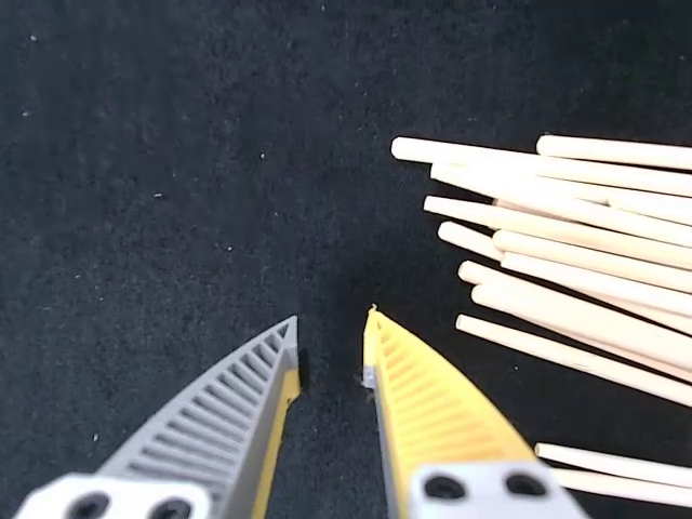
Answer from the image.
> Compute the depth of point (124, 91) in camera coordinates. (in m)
0.133 m
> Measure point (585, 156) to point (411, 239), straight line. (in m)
0.050 m
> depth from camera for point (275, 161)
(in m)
0.134 m
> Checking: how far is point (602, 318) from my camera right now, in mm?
130 mm
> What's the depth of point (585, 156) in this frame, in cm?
13.0 cm
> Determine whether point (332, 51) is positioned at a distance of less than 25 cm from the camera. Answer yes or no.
yes
